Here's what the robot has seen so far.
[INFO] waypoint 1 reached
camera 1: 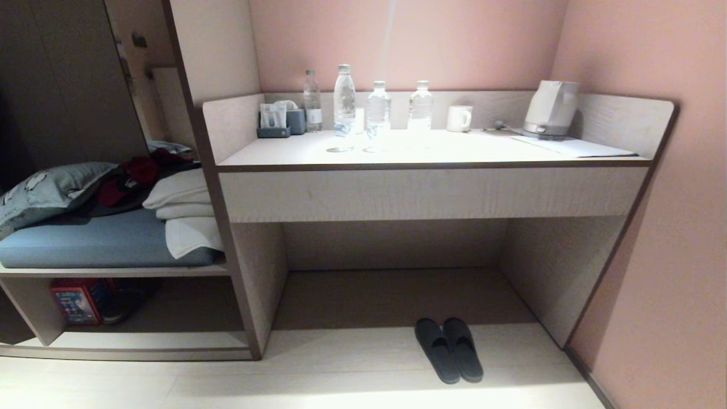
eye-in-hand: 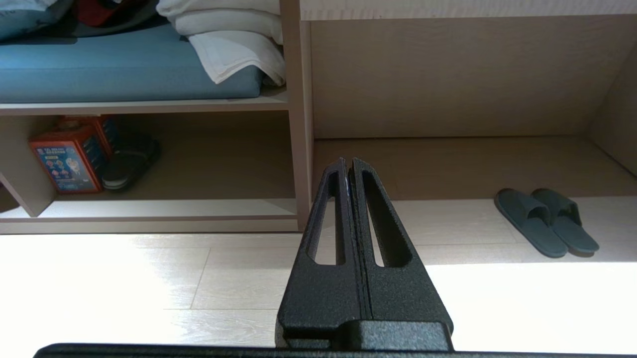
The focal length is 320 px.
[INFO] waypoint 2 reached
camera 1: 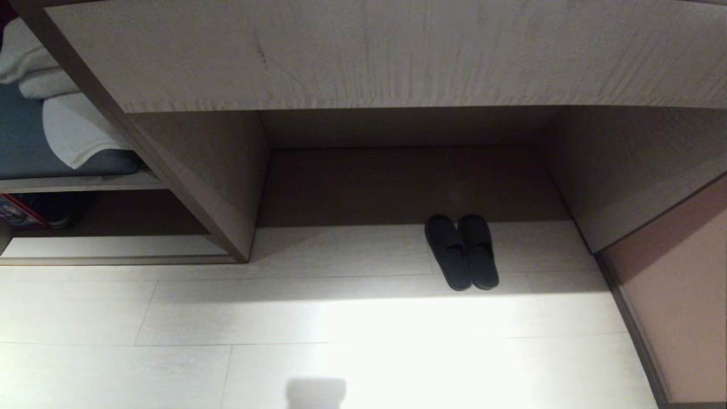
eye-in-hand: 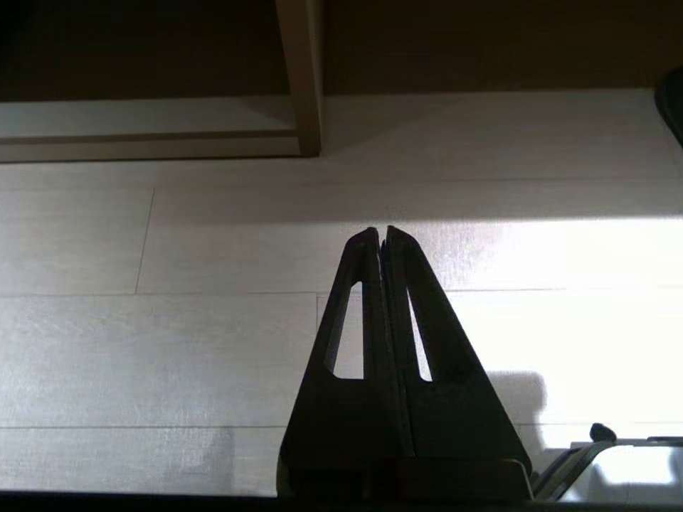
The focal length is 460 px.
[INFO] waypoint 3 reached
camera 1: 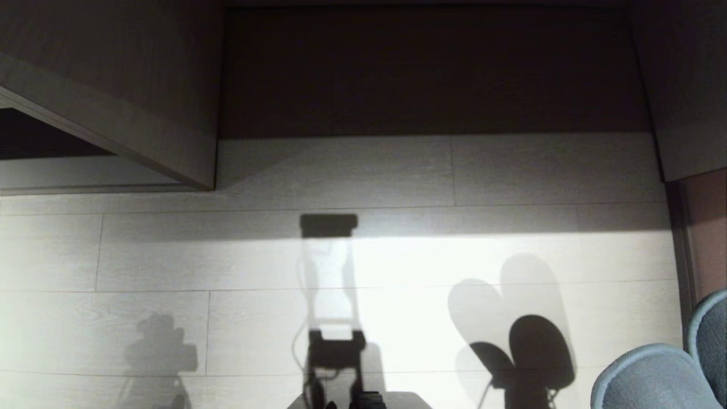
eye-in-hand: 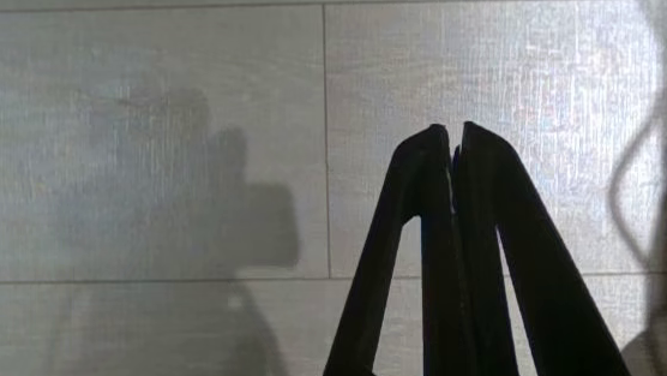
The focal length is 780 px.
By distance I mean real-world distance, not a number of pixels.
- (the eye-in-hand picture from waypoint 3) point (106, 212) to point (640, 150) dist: 38.5 centimeters
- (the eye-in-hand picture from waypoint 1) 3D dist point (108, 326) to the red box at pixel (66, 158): 51.7 centimeters
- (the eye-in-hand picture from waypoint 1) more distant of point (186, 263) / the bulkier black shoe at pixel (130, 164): the bulkier black shoe at pixel (130, 164)
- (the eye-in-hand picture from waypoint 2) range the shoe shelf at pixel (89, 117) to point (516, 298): 74.7 centimeters
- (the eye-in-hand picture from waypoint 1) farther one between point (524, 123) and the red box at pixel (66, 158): point (524, 123)
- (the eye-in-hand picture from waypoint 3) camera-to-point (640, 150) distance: 54.0 centimeters
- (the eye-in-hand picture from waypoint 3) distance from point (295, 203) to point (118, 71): 15.8 centimeters
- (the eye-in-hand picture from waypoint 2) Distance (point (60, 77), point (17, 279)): 35.1 centimeters
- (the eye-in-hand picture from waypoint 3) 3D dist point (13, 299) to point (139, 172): 13.4 centimeters
